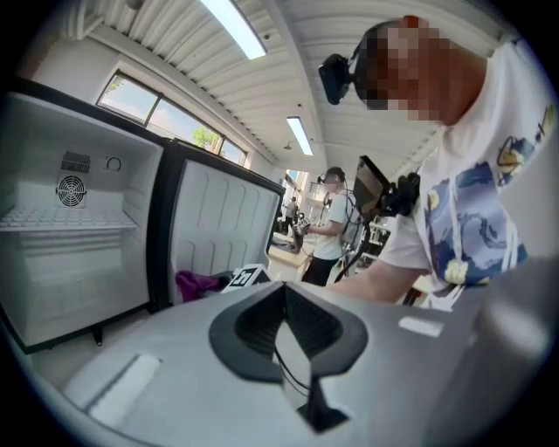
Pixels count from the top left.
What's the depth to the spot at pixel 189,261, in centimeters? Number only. 28.7
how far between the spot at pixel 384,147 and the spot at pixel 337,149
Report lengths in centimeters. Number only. 99.4
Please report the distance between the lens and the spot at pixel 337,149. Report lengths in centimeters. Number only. 258.8
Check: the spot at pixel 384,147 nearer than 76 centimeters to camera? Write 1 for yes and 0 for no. 0
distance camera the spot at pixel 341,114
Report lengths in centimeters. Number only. 157.2
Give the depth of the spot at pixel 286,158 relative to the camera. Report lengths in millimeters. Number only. 3654
